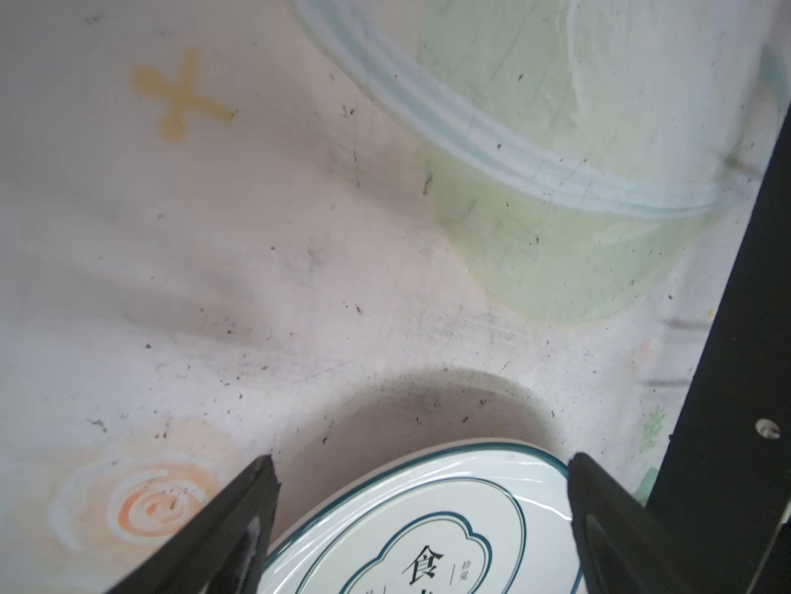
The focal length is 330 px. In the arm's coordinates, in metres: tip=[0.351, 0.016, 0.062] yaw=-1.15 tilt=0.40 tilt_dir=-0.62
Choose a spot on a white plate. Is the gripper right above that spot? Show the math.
White plate: at (457, 520)
Where the gripper would land: (378, 380)
Error right in the picture ~ 0.037 m
Error up in the picture ~ -0.079 m
Picture right, in the arm's axes = (cos(yaw), sin(yaw)) = (cos(-1.15), sin(-1.15)) = (0.408, -0.913)
Picture up, in the arm's axes = (-sin(yaw), cos(yaw)) = (0.913, 0.408)
Move = error right * picture right + error up * picture up = 0.037 * (0.408, -0.913) + (-0.079) * (0.913, 0.408) = (-0.057, -0.066) m
New position = tip + move = (0.351, 0.016) + (-0.057, -0.066) = (0.294, -0.050) m
Distance to move = sqrt((-0.057)**2 + (-0.066)**2) = 0.087 m
Lined up (within 0.02 m)? 0.087 >= 0.02, so no
